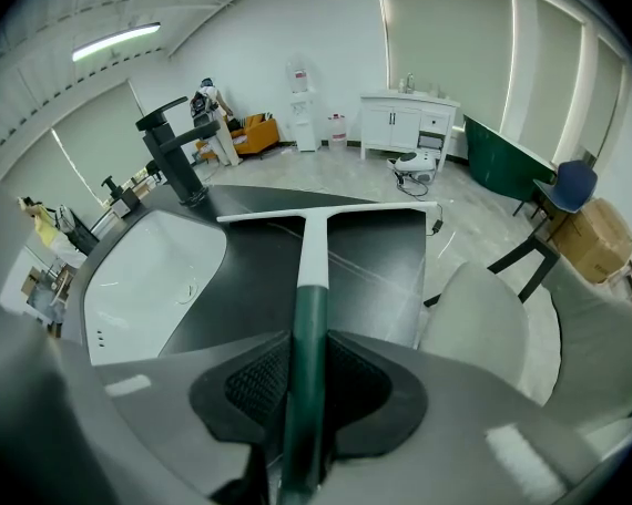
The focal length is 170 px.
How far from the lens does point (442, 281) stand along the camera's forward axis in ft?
2.931

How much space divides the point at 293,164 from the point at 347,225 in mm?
2322

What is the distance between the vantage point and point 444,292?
1.450 ft

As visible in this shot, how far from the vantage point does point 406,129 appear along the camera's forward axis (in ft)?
4.804

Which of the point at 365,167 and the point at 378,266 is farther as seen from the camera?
the point at 365,167

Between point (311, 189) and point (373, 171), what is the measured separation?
0.770 meters

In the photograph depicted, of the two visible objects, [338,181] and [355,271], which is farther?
[338,181]

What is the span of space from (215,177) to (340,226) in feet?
10.008

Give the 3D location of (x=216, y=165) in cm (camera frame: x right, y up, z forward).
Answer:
(-197.2, 174.8, 280.5)

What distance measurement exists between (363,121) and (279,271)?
85.08 inches

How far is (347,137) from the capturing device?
2250 millimetres

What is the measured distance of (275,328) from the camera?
0.128m

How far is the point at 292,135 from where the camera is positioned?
100.77 inches

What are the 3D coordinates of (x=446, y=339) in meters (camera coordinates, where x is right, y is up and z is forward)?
(0.346, -0.230, 0.355)

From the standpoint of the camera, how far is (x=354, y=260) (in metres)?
0.156

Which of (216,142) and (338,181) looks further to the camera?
(216,142)

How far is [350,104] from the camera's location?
1.844 meters

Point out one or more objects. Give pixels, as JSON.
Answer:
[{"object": "squeegee", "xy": [312, 257]}]
